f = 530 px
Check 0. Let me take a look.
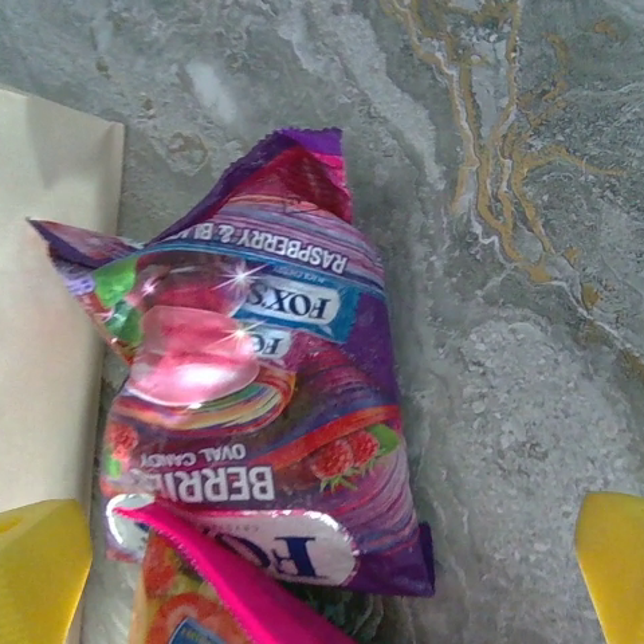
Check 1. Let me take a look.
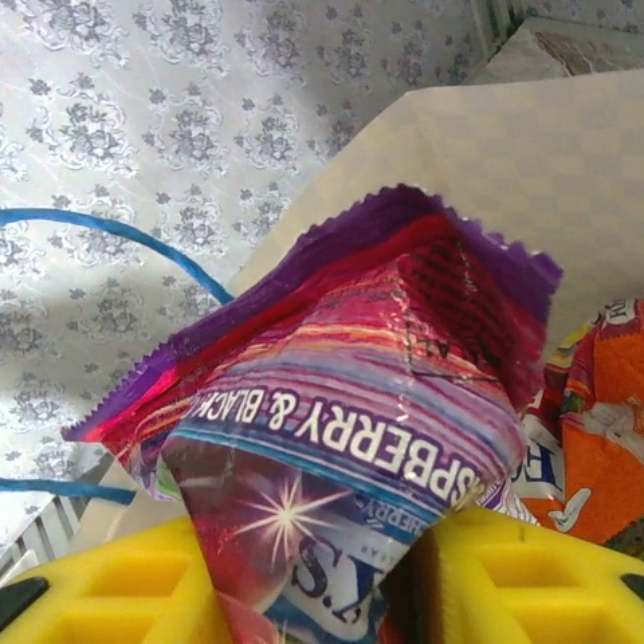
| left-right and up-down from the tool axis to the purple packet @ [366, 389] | right by 0.1 inches, up by 1.5 inches |
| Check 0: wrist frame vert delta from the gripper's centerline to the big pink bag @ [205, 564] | down by 2.4 inches |
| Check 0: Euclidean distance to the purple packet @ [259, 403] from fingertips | 2.9 inches |
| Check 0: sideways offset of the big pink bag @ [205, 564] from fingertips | left by 1.5 inches |
